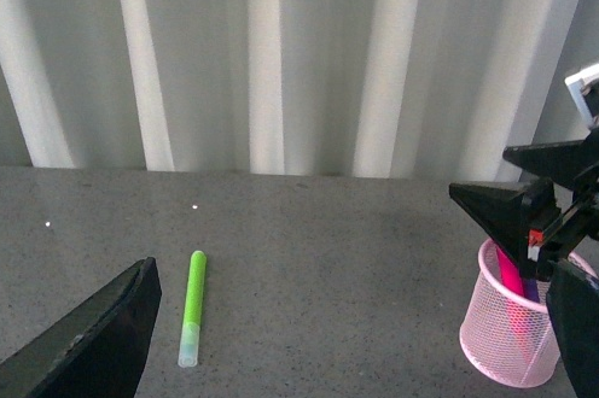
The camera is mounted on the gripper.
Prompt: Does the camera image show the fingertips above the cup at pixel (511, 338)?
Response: yes

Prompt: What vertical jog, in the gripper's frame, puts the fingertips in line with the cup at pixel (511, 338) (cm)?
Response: down: 22.4 cm

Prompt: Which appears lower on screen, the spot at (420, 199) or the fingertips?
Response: the fingertips

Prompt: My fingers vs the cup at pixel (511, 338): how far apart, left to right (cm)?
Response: right: 15.1 cm

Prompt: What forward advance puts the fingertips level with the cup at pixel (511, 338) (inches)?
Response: about 7.2 in

